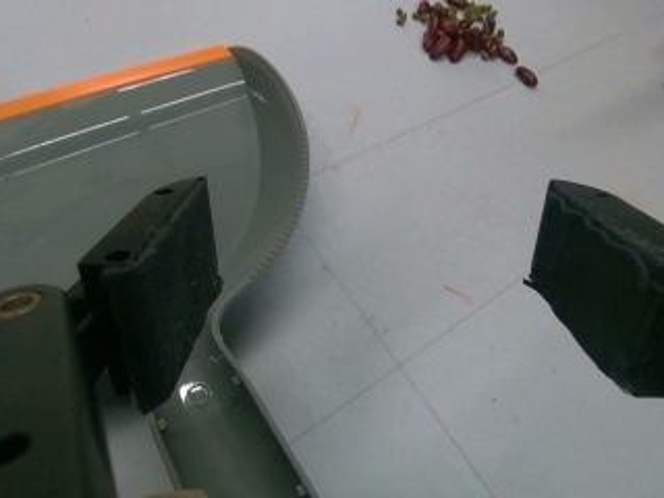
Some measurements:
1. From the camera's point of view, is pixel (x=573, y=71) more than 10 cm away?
Yes
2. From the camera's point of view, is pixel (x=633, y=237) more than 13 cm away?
No
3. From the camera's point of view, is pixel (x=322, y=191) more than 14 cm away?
Yes
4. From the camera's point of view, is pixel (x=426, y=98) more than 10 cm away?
Yes
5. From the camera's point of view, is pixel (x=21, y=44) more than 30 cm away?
No
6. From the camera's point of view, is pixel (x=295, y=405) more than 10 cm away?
Yes
